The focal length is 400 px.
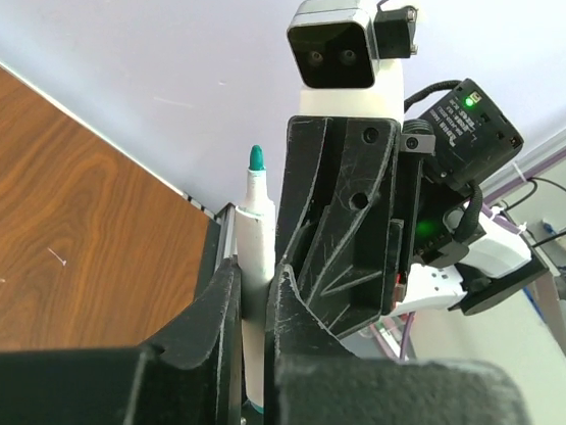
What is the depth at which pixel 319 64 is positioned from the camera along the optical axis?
0.688 ft

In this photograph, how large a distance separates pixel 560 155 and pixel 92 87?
76.4 cm

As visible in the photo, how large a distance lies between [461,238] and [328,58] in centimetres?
18.4

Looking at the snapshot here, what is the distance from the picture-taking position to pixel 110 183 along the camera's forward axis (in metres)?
0.548

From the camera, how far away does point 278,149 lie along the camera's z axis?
677mm

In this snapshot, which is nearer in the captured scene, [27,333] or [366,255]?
[366,255]

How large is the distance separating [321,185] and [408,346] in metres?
0.886

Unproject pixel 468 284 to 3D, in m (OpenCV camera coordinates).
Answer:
(0.236, 0.091, 0.506)

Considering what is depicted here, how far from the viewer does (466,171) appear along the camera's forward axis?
25.9cm

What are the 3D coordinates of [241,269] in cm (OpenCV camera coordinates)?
(-1.4, 1.9, 13.1)

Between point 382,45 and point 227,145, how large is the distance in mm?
495

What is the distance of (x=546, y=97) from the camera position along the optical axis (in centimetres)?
62.3

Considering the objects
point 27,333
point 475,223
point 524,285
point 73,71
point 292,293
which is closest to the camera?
point 292,293

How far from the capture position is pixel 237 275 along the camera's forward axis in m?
0.131

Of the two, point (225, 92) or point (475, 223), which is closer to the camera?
point (475, 223)

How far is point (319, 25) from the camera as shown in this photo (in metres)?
0.192

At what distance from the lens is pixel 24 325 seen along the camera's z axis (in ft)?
1.177

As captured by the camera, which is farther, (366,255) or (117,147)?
(117,147)

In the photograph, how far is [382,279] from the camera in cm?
20.2

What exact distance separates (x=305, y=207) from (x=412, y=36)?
0.335 feet

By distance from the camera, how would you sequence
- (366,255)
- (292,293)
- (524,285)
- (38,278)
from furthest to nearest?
1. (524,285)
2. (38,278)
3. (366,255)
4. (292,293)

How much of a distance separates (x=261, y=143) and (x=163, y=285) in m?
0.287

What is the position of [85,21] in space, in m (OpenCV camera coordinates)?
(-0.280, -0.269, 0.550)
